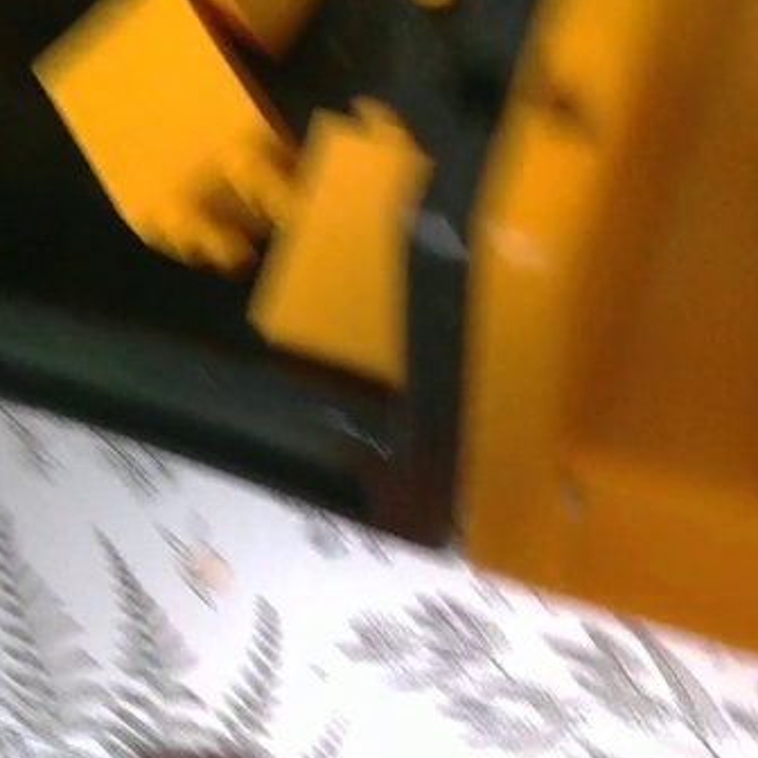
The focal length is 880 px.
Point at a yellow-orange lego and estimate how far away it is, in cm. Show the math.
Pixel: (186, 143)
Edge pixels: (103, 183), (246, 77)
Span in pixels = √((246 - 103)² + (183 - 77)²) = 178 px
Physical span ≈ 3.3 cm
Depth = focal length × physical span / span in pixels = 880 × 3.3 / 178 = 16.3 cm
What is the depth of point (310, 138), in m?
0.184
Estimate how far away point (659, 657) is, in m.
0.163
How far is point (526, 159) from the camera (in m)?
0.094
